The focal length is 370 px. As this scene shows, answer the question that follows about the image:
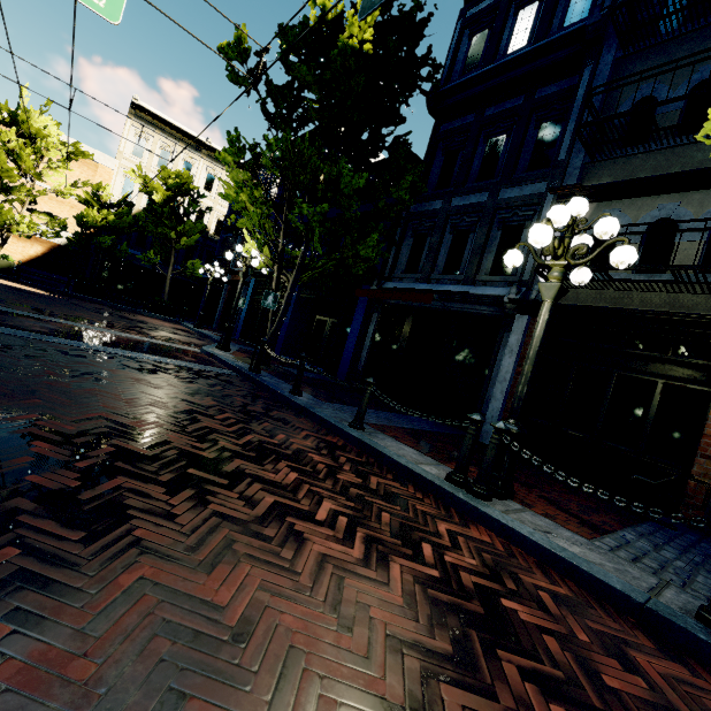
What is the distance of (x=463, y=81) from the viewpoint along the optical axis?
11592mm

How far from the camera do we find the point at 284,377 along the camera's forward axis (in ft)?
32.2

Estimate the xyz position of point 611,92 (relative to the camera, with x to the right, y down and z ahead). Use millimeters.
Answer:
(5922, -6072, 8542)

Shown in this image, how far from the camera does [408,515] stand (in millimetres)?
3400

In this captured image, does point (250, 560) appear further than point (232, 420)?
No

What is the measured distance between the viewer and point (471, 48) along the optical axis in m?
12.2

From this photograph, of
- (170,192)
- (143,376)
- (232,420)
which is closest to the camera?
(232,420)

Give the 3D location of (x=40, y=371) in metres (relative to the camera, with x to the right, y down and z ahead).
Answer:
(-3.92, 0.20, 4.61)

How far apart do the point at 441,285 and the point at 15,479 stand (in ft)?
32.6

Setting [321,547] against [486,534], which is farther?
[486,534]

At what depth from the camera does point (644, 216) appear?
7488 millimetres

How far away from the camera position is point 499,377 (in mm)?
8567

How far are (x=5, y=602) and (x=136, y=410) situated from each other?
116 inches

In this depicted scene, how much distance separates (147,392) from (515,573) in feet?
15.6

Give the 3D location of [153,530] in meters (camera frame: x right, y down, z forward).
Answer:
(-1.17, 1.02, 2.14)

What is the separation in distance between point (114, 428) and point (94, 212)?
66.3 feet

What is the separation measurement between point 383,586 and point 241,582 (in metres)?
0.86

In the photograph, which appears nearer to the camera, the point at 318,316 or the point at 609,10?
the point at 609,10

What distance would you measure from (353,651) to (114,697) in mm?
945

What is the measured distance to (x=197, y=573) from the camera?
1.89m

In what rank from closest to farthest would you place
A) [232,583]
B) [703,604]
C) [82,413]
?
[232,583]
[703,604]
[82,413]

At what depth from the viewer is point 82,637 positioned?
4.56 ft

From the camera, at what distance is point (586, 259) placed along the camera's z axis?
4.20m
